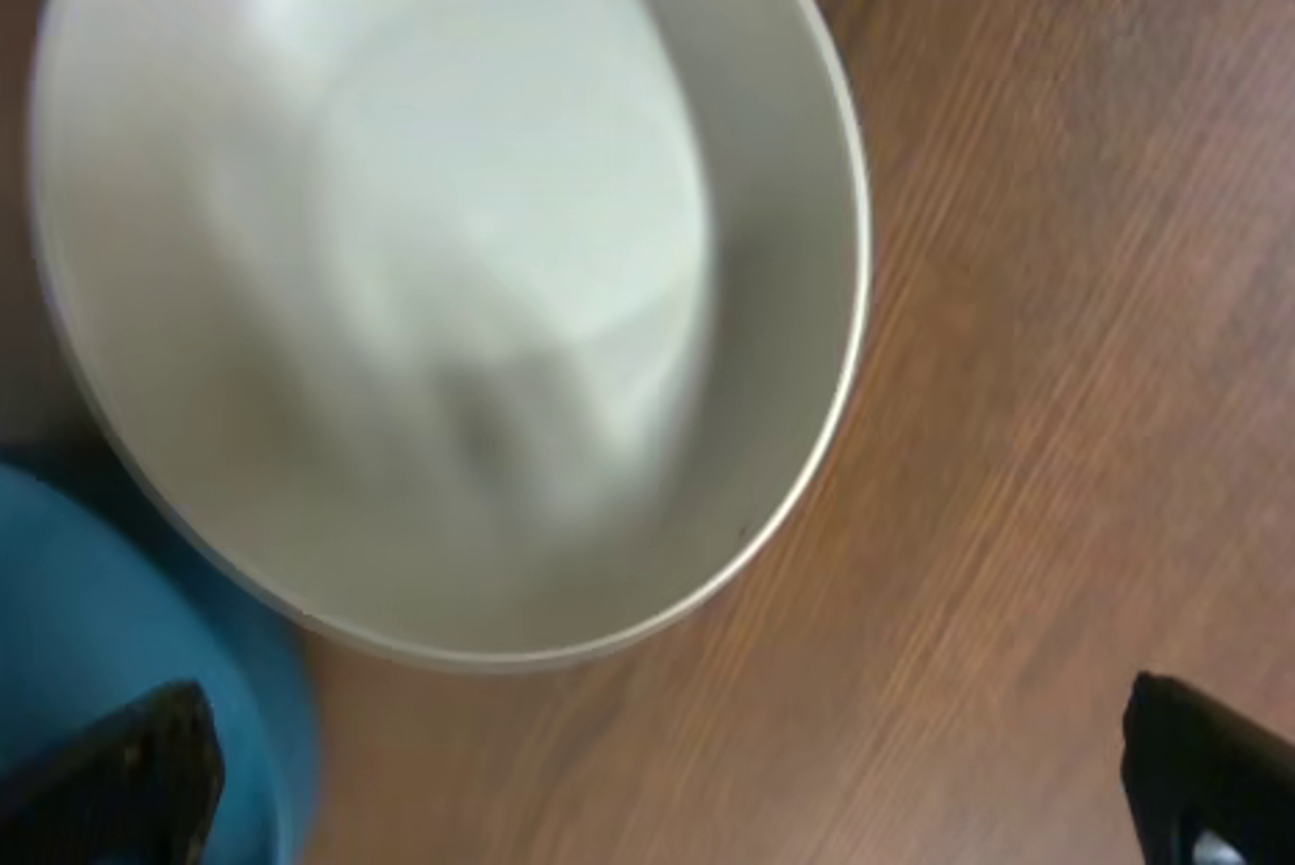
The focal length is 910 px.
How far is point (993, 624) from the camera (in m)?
0.24
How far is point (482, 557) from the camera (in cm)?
27.3
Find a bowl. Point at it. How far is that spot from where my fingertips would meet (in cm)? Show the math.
Where the fingertips would meet: pixel (648, 731), depth ≈ 9.5 cm
Bowl: pixel (451, 184), depth ≈ 24.1 cm
Ahead = object depth - fingertip depth = 24.1 - 9.5 = 14.6 cm
Right of the fingertips ≈ -5.3 cm
Down from the fingertips ≈ -9.2 cm
Distance = sqrt(ahead^2 + right^2 + down^2) = sqrt(14.6^2 + (-5.3)^2 + (-9.2)^2) = 18.1 cm
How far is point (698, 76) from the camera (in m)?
0.21
